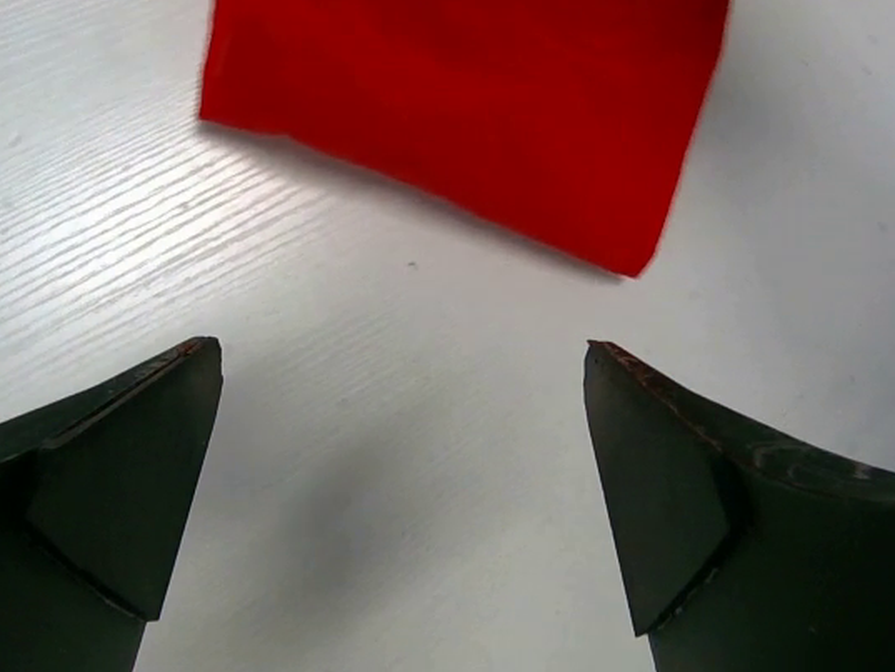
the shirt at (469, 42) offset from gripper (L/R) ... right: 1.0 inches
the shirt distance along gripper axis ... 6.9 inches
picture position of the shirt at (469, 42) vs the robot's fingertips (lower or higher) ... higher
